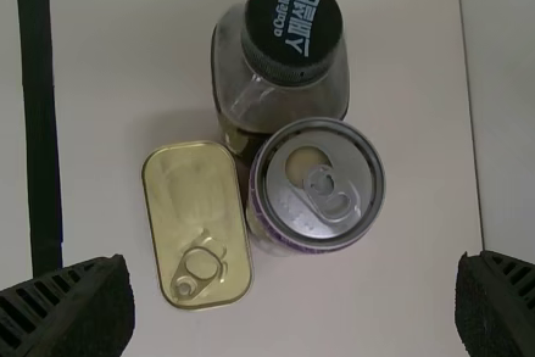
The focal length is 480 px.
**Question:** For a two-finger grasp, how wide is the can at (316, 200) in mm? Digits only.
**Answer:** 56

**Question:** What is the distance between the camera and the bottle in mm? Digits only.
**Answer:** 187

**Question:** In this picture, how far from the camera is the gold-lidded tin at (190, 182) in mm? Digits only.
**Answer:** 285

